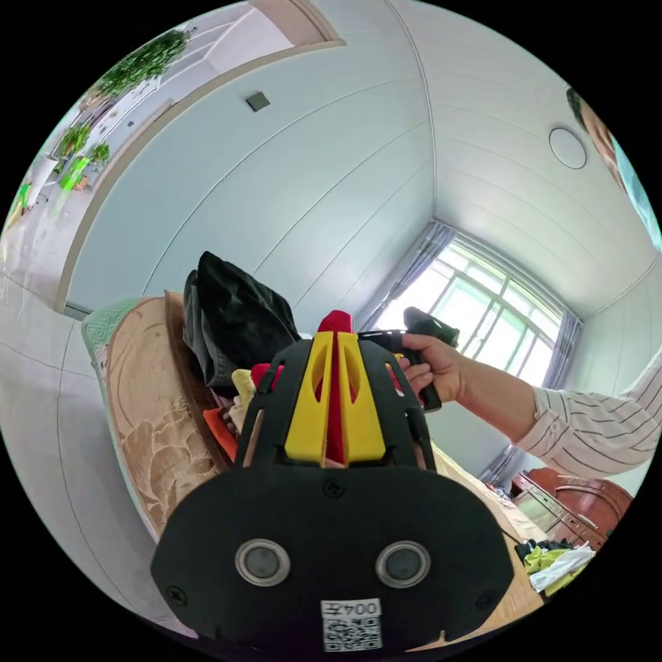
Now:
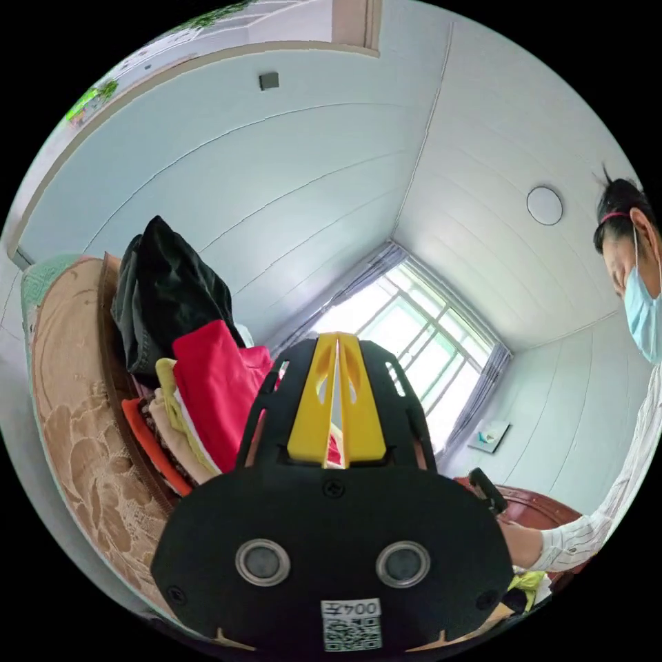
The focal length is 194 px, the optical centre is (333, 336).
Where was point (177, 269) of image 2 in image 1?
[237, 293]
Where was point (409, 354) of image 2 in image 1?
[478, 338]
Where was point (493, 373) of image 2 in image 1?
[566, 346]
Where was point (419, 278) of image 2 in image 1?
[473, 254]
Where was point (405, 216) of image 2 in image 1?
[442, 193]
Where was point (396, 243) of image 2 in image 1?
[441, 222]
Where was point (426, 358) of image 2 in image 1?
[496, 340]
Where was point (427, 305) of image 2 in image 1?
[487, 281]
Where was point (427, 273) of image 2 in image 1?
[480, 247]
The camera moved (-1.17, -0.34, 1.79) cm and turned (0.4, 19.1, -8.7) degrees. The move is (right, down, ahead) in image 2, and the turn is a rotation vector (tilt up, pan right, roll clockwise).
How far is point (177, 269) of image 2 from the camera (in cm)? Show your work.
Match in image 1: (237, 293)
Lens distortion: too large to triangulate
Estimated depth ≈ 37.7 cm
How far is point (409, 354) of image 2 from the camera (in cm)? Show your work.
Match in image 1: (478, 338)
Lens distortion: too large to triangulate
Estimated depth ≈ 373.6 cm
